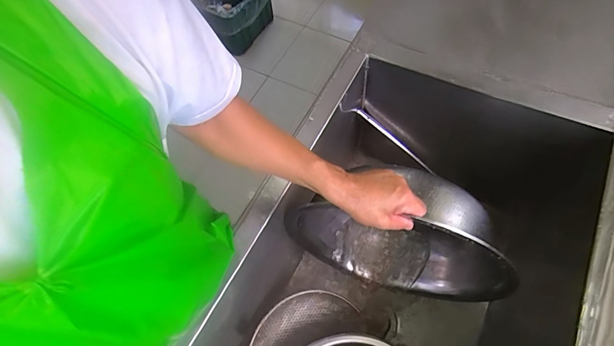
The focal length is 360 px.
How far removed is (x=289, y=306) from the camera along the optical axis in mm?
792

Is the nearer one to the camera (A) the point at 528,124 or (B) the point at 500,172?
(A) the point at 528,124

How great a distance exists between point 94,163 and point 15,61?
0.068 metres

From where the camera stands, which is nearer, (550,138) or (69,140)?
(69,140)

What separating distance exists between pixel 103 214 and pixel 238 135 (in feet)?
0.767

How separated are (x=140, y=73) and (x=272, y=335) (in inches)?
27.20

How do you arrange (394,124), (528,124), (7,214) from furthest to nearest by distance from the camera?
(394,124)
(528,124)
(7,214)

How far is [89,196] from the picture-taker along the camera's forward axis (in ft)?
0.745

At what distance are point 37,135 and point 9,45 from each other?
0.046 m

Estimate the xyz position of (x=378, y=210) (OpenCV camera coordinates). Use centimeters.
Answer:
(9.5, 5.0, 47.4)

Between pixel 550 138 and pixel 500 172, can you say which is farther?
pixel 500 172

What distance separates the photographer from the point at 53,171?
0.670 ft

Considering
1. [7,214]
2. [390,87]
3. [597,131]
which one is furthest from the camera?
[390,87]

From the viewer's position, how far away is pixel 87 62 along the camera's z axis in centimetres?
20.8

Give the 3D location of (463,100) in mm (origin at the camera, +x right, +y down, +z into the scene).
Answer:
(316, -146, 718)

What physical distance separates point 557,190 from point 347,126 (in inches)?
18.67

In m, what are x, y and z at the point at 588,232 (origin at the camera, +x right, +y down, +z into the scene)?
(0.548, 0.116, 0.693)

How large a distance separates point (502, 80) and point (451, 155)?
0.718 feet

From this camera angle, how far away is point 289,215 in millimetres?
820

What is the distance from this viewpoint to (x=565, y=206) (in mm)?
728

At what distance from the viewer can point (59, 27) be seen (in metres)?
0.191

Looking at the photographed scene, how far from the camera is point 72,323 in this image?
23.5 cm

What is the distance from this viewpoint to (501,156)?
30.59 inches
